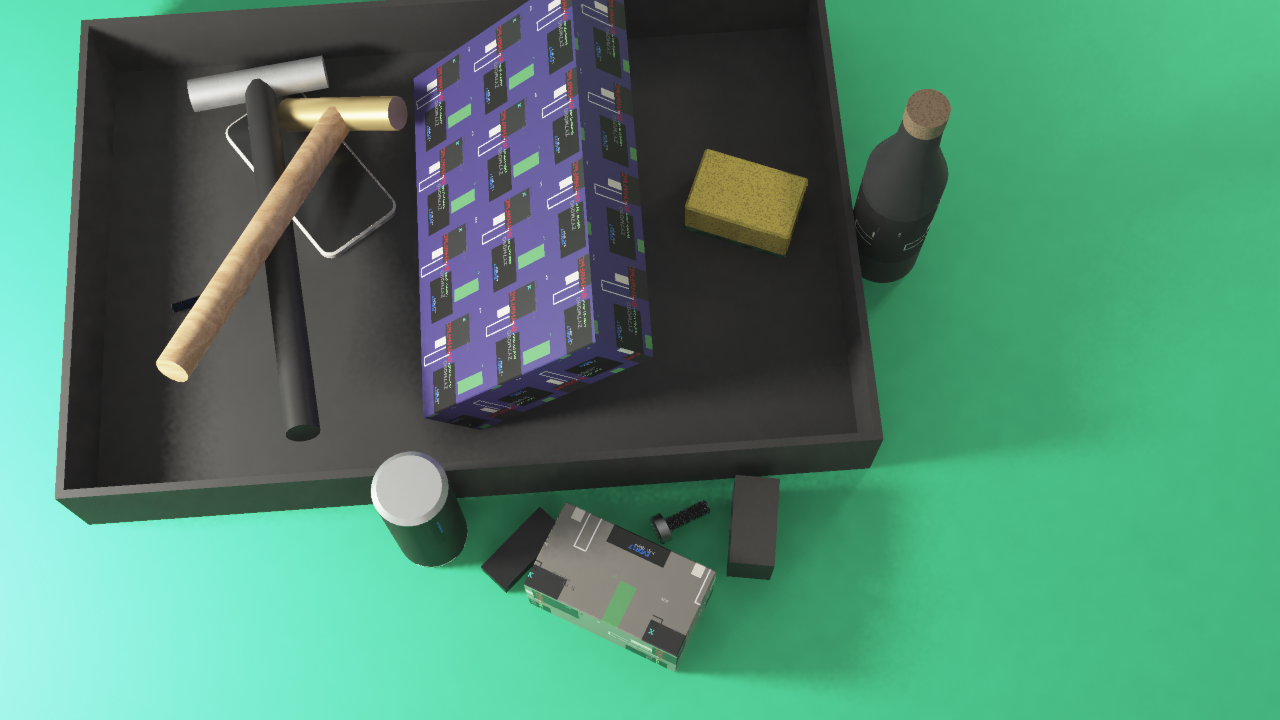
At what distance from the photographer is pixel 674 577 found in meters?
1.124

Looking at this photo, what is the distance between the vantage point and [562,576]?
44.26 inches

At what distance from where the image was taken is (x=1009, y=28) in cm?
135.8

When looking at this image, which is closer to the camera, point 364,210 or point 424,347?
point 424,347

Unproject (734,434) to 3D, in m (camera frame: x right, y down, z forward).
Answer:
(0.073, 0.058, 1.229)

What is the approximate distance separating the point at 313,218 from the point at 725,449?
39.7 cm

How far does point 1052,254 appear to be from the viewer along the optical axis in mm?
1284

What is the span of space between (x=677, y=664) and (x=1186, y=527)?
0.404m

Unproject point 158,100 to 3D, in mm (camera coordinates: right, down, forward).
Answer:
(-405, -218, 1332)

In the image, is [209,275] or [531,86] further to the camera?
[209,275]

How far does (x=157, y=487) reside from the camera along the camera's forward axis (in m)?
1.141

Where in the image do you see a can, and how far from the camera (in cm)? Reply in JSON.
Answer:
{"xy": [420, 509], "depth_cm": 107.4}

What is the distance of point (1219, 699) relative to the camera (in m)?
1.160

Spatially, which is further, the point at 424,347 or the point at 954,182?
the point at 954,182

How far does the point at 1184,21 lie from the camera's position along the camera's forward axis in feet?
4.461

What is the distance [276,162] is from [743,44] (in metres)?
0.405

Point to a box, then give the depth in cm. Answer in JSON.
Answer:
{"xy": [620, 586], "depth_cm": 112.2}

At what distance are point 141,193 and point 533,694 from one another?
525 mm

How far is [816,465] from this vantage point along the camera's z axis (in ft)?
3.949
